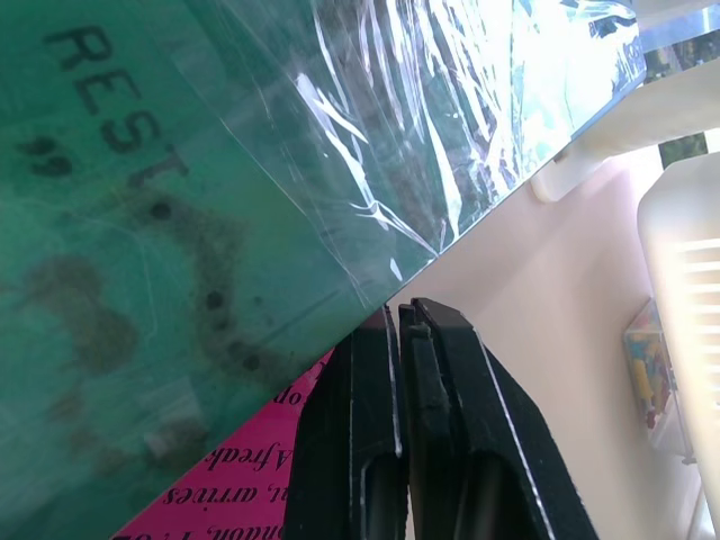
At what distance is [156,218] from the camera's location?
0.196ft

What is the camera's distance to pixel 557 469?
0.198 feet

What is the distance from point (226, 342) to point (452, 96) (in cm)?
7.2

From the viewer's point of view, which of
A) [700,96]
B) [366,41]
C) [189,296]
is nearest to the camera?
[189,296]

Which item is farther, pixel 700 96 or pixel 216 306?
pixel 700 96

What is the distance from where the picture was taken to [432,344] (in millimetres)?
75

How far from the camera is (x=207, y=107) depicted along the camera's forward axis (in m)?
0.064

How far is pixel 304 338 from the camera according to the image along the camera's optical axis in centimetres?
6.9

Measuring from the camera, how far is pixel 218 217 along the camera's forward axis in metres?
0.063

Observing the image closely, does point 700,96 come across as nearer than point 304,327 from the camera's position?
No

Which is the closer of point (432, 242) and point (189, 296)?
point (189, 296)

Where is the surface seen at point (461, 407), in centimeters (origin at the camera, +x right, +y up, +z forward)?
(1.5, -2.0, 6.3)

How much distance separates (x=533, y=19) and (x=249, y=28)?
0.087 m

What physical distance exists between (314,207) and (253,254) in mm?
13

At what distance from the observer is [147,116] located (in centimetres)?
6.0

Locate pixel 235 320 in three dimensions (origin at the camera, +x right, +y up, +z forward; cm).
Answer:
(-1.7, -0.7, 6.4)

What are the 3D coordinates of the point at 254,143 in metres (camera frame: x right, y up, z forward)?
(-0.015, 0.019, 0.068)

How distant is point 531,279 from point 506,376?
0.172m

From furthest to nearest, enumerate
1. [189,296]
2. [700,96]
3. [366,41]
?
1. [700,96]
2. [366,41]
3. [189,296]

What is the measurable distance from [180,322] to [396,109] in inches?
2.24

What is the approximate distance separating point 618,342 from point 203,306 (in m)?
0.312

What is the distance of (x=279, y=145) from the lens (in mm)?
70

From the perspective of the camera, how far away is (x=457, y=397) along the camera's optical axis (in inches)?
2.51
